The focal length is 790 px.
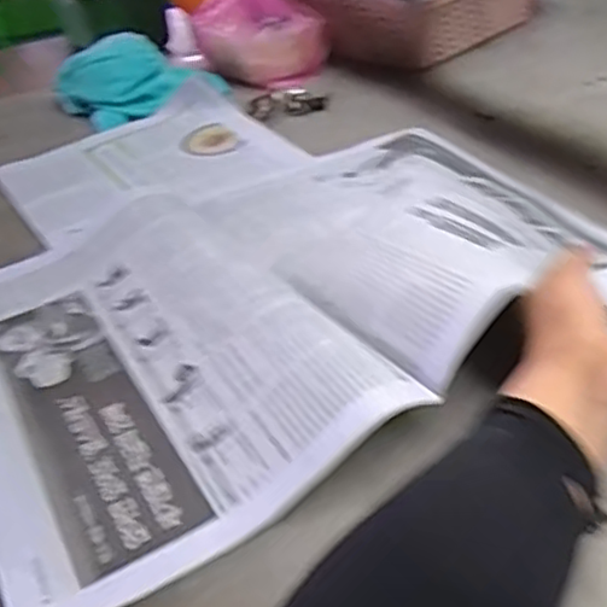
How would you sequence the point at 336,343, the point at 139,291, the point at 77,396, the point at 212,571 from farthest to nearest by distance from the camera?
the point at 139,291
the point at 77,396
the point at 336,343
the point at 212,571

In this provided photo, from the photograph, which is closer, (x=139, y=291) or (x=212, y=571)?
(x=212, y=571)

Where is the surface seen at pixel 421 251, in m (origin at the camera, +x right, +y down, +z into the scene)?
(0.086, -0.038, 0.567)

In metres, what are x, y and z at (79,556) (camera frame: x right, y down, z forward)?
(-0.126, 0.142, 0.457)

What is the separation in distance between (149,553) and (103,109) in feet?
2.345

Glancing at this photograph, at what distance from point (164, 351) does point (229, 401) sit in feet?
0.282

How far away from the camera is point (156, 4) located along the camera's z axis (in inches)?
61.83

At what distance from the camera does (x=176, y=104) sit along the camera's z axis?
972 mm

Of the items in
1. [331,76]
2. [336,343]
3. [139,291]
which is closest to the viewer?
[336,343]

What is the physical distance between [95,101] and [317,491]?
0.741 metres

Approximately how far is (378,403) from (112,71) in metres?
0.761

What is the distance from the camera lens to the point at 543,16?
119.8 centimetres

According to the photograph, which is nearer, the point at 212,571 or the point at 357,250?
the point at 212,571

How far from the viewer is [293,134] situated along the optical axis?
3.052ft

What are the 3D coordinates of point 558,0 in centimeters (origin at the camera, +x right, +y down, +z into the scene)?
(41.9, -49.9, 125.3)

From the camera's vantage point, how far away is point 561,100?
906mm

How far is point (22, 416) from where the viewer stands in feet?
1.873

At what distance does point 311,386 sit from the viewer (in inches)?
19.81

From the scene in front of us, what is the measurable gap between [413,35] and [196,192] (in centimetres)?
42.0

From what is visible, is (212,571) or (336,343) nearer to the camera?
(212,571)

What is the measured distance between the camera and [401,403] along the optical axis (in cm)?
47.3

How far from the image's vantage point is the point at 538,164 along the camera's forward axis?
2.585ft

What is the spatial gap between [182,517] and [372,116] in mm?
571
